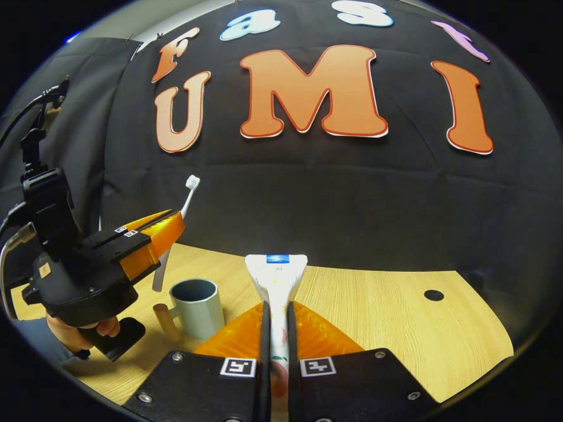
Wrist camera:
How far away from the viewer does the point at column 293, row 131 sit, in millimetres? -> Approximately 446 millimetres.
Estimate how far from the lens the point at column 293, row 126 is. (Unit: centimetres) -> About 44.2 centimetres from the camera.
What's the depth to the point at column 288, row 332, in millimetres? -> Looks like 95 millimetres.
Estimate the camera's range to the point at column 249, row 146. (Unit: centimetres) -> 49.5 centimetres or so.
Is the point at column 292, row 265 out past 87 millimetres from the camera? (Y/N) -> Y
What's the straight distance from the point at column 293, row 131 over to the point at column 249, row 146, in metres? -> Roughly 0.123 metres in a straight line.
